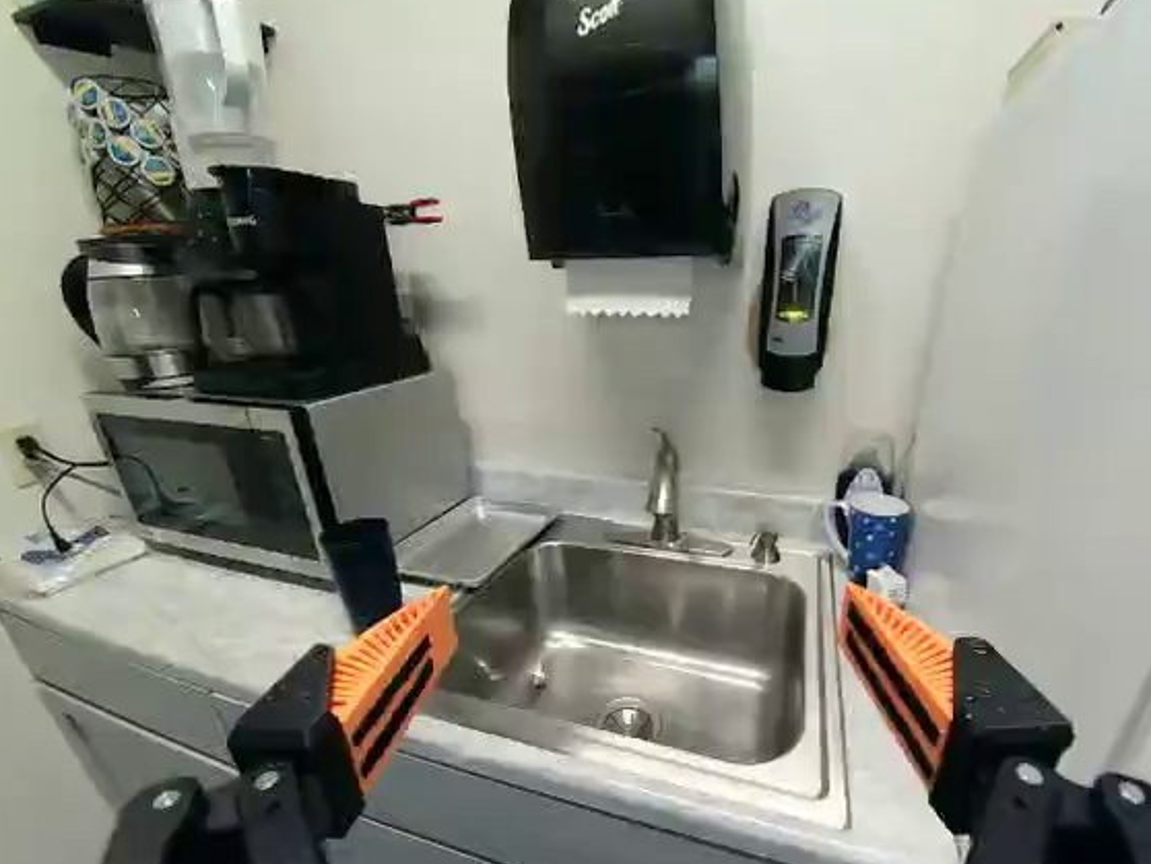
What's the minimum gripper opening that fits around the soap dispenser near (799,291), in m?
The soap dispenser near (799,291): about 0.103 m.

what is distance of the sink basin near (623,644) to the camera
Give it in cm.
About 95.8 cm from the camera.

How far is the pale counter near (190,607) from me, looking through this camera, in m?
Somewhere near 0.782 m.

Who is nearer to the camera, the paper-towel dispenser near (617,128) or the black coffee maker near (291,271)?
Looks like the paper-towel dispenser.

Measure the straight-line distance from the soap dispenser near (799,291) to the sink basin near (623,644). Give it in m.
About 0.698 m apart.

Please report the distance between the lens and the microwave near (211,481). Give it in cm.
79.4 cm.

